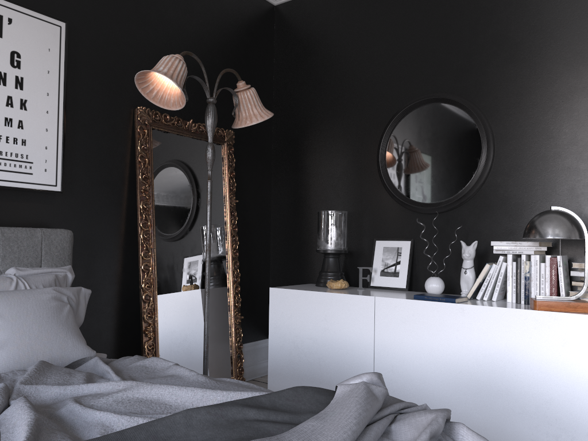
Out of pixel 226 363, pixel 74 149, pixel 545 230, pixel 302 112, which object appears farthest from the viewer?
pixel 302 112

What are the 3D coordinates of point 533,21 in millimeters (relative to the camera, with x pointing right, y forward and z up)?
(1658, 3521, 1446)

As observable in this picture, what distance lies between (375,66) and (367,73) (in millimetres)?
90

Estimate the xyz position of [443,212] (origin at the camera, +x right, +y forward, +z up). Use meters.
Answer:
(1.13, 3.86, 0.14)

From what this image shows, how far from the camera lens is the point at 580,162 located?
332 cm

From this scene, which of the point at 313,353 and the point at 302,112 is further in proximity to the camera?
the point at 302,112

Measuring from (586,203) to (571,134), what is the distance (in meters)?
0.47

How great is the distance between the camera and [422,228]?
3.96 metres

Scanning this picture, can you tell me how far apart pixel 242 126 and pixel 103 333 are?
169 cm

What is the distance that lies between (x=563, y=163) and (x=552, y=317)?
1.15 metres

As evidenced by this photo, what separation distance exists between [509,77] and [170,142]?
2503mm

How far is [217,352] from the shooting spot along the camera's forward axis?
404 centimetres

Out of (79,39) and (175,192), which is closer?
(79,39)

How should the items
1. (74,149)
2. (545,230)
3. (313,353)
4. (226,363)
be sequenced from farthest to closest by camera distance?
(226,363)
(313,353)
(74,149)
(545,230)

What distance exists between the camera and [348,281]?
14.2 feet

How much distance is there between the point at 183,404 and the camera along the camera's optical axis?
173 cm

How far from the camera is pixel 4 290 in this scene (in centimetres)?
243

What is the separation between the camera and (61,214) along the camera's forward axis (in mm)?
3196

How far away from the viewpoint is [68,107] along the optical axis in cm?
323

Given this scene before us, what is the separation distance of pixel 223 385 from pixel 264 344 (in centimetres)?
281

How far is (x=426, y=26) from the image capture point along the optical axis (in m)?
3.99

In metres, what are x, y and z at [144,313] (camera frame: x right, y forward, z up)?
(-1.03, 3.50, -0.57)

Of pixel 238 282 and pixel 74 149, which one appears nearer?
pixel 74 149
